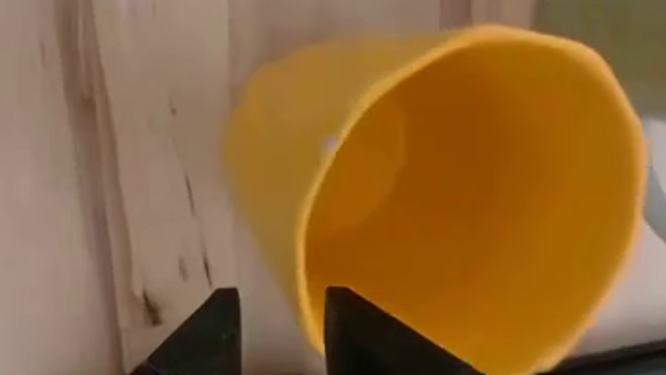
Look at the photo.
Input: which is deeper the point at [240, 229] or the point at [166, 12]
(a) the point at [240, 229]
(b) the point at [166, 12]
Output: a
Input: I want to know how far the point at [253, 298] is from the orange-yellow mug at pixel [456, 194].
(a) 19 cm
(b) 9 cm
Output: b
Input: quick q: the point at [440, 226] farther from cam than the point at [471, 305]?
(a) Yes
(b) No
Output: a
